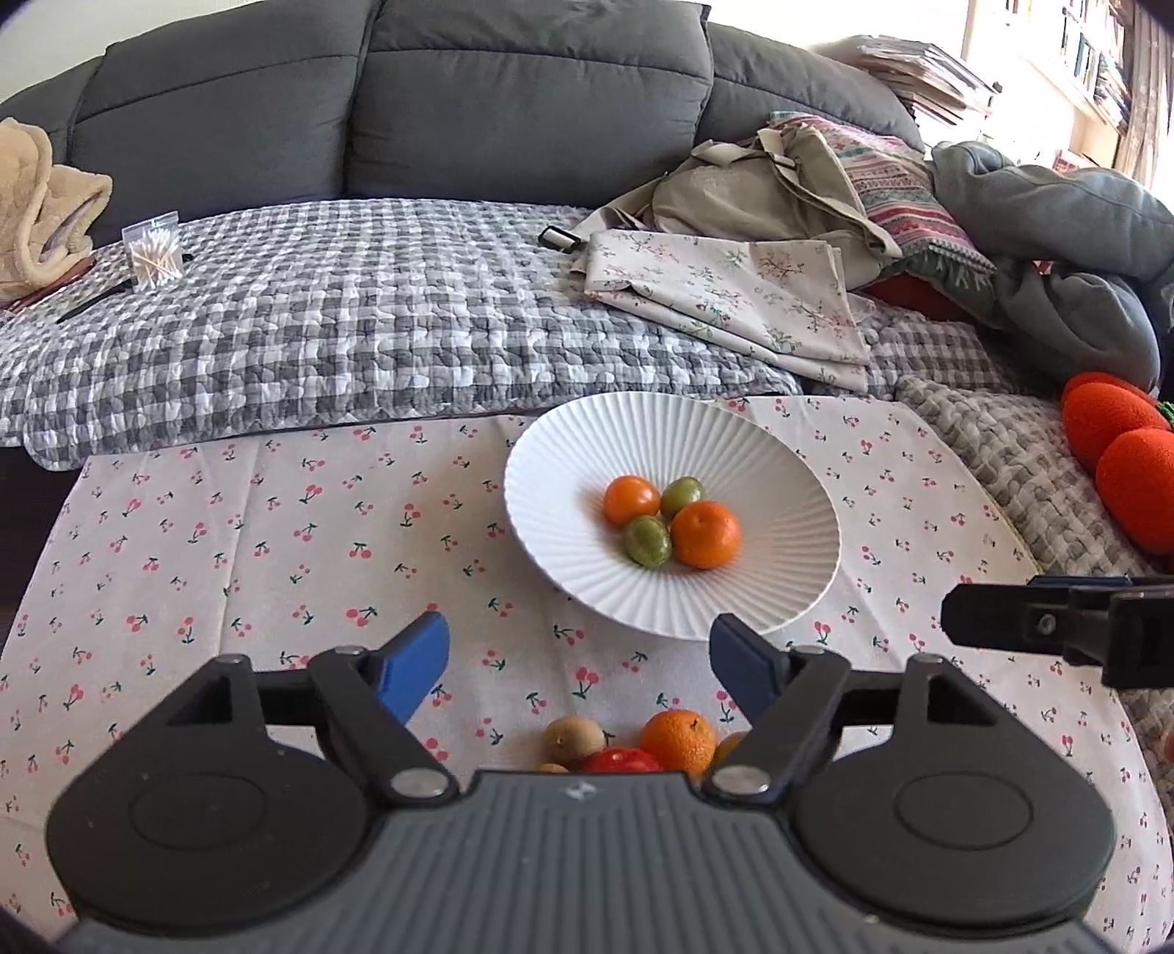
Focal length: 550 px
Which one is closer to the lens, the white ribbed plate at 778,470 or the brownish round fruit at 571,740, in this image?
The brownish round fruit, by the look of it.
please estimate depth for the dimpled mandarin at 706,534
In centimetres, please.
Around 31.8 centimetres.
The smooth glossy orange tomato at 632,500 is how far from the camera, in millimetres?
Its depth is about 342 millimetres.
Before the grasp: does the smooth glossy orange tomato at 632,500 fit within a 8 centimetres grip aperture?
yes
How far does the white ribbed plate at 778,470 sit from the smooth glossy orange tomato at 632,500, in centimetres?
Somewhere around 11.7 centimetres.
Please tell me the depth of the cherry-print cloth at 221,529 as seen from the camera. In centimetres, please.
I'd estimate 31.5 centimetres.
